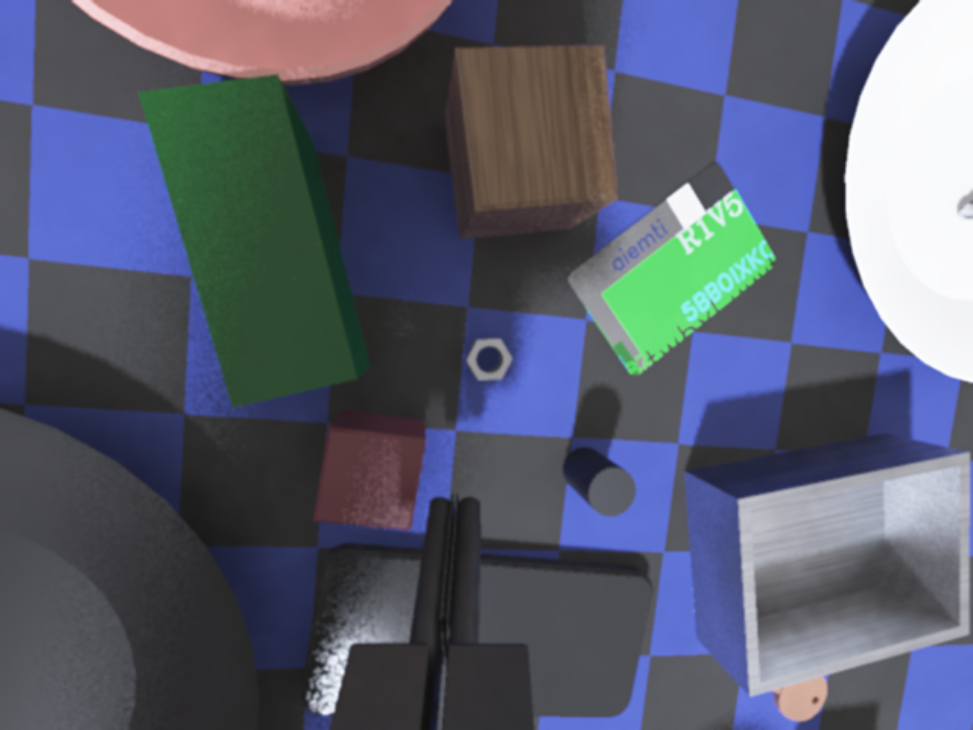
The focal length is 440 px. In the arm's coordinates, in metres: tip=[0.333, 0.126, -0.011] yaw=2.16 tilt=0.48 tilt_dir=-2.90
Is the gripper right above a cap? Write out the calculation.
Cap: pixel (599, 481)
Where the gripper would land: (446, 476)
Error right in the image: about 0.055 m
Error up in the image: about 0.005 m
Image right, in the arm's axes = (cos(yaw), sin(yaw)) = (cos(2.16), sin(2.16)) = (-0.556, 0.831)
Image up, in the arm's axes = (-sin(yaw), cos(yaw)) = (-0.831, -0.556)
Move = error right * image right + error up * image up = 0.055 * (-0.556, 0.831) + 0.005 * (-0.831, -0.556) = (-0.035, 0.043) m
New position = tip + move = (0.333, 0.126) + (-0.035, 0.043) = (0.298, 0.169) m
Distance to move = sqrt((-0.035)^2 + 0.043^2) = 0.055 m
Lined up (within 0.02 m)? 0.055 >= 0.02, so no
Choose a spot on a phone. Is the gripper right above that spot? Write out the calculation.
Phone: pixel (519, 604)
Where the gripper would land: (446, 476)
Error right in the image: about 0.030 m
Error up in the image: about -0.055 m
Image right, in the arm's axes = (cos(yaw), sin(yaw)) = (cos(2.16), sin(2.16)) = (-0.556, 0.831)
Image up, in the arm's axes = (-sin(yaw), cos(yaw)) = (-0.831, -0.556)
Move = error right * image right + error up * image up = 0.030 * (-0.556, 0.831) + (-0.055) * (-0.831, -0.556) = (0.029, 0.056) m
New position = tip + move = (0.333, 0.126) + (0.029, 0.056) = (0.362, 0.182) m
Distance to move = sqrt(0.029^2 + 0.056^2) = 0.063 m
Lined up (within 0.02 m)? 0.063 >= 0.02, so no
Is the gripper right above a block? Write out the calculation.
Block: pixel (371, 470)
Where the gripper would land: (446, 476)
Error right in the image: about -0.027 m
Error up in the image: about 0.015 m
Image right, in the arm's axes = (cos(yaw), sin(yaw)) = (cos(2.16), sin(2.16)) = (-0.556, 0.831)
Image up, in the arm's axes = (-sin(yaw), cos(yaw)) = (-0.831, -0.556)
Move = error right * image right + error up * image up = -0.027 * (-0.556, 0.831) + 0.015 * (-0.831, -0.556) = (0.003, -0.031) m
New position = tip + move = (0.333, 0.126) + (0.003, -0.031) = (0.336, 0.095) m
Distance to move = sqrt(0.003^2 + (-0.031)^2) = 0.031 m
Lined up (within 0.02 m)? 0.031 >= 0.02, so no
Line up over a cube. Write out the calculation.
Cube: pixel (529, 137)
Where the gripper would land: (446, 476)
Error right in the image: about 0.022 m
Error up in the image: about 0.120 m
Image right, in the arm's axes = (cos(yaw), sin(yaw)) = (cos(2.16), sin(2.16)) = (-0.556, 0.831)
Image up, in the arm's axes = (-sin(yaw), cos(yaw)) = (-0.831, -0.556)
Move = error right * image right + error up * image up = 0.022 * (-0.556, 0.831) + 0.120 * (-0.831, -0.556) = (-0.112, -0.048) m
New position = tip + move = (0.333, 0.126) + (-0.112, -0.048) = (0.221, 0.078) m
Distance to move = sqrt((-0.112)^2 + (-0.048)^2) = 0.122 m
Already lined up (within 0.02 m)? 0.122 >= 0.02, so no
